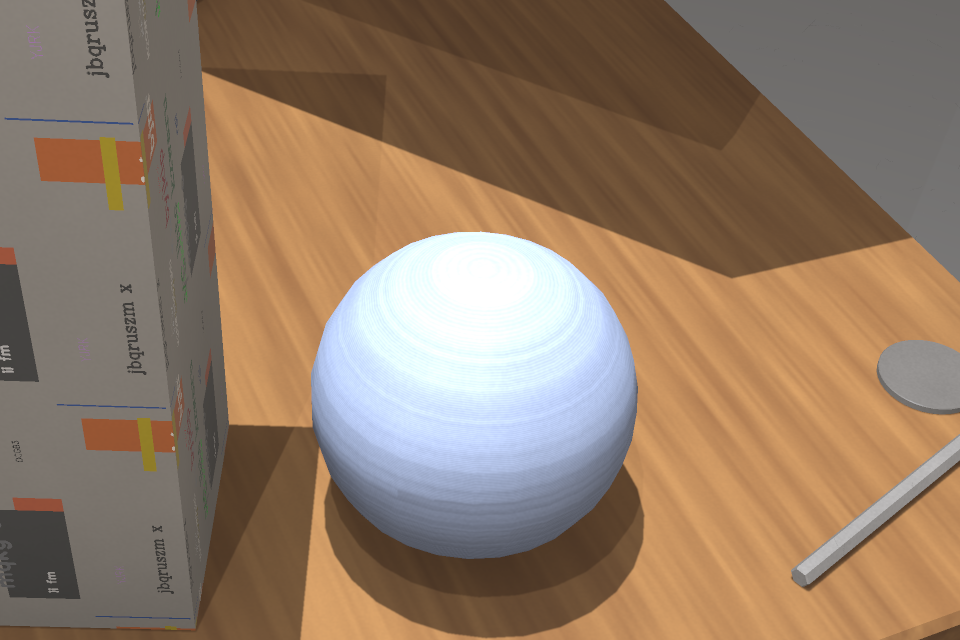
Question: How far is the coin at (922, 375) from where the picture was taken?
A) 0.170 metres
B) 0.362 metres
C) 0.769 metres
Answer: B) 0.362 metres

Question: Measure how far point (548, 522) and the ball at (474, 395) are from each other.
A) 0.032 metres
B) 0.015 metres
Answer: A) 0.032 metres

Question: What's the distance to the ball at (474, 395) from the camera position?
A) 2.330 metres
B) 0.553 metres
C) 1.135 metres
D) 0.269 metres
Answer: D) 0.269 metres

Question: Tell me the distance between the camera and point (548, 522).
A) 0.543 metres
B) 0.284 metres
Answer: B) 0.284 metres

Question: Checking: how far is point (189, 263) from my camera right now?
A) 0.495 metres
B) 0.270 metres
Answer: B) 0.270 metres

Question: Tell me the distance between the camera and point (65, 502).
A) 0.269 metres
B) 0.175 metres
Answer: A) 0.269 metres

Question: Let me know the depth of point (106, 354).
A) 0.245 metres
B) 0.127 metres
Answer: A) 0.245 metres

Question: What's the depth of point (420, 373) in this frame?
A) 1.175 metres
B) 0.271 metres
C) 0.130 metres
D) 0.564 metres
Answer: B) 0.271 metres

